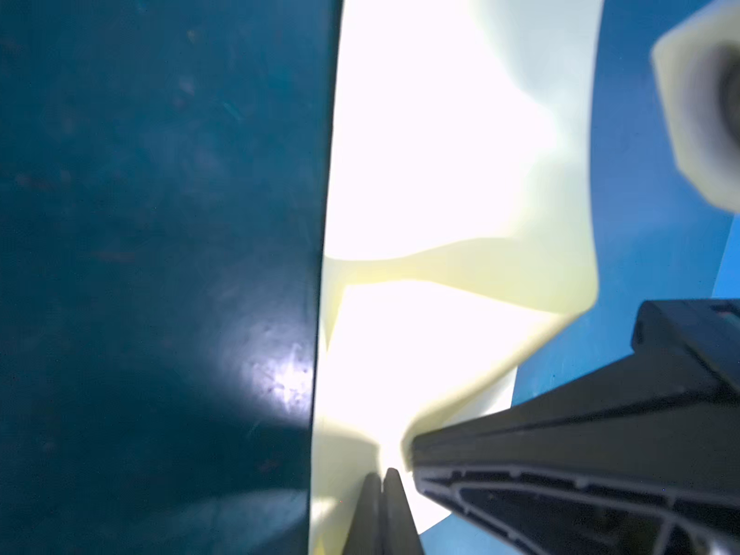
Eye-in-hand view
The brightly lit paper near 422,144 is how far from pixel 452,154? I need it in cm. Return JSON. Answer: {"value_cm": 1.1}
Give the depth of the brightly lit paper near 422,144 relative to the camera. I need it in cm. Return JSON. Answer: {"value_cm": 8.2}
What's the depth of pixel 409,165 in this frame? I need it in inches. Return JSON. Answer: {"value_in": 3.2}
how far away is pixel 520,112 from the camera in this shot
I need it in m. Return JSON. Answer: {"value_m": 0.100}
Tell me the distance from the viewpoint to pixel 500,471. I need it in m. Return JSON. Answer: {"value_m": 0.082}
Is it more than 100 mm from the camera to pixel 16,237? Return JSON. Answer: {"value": false}
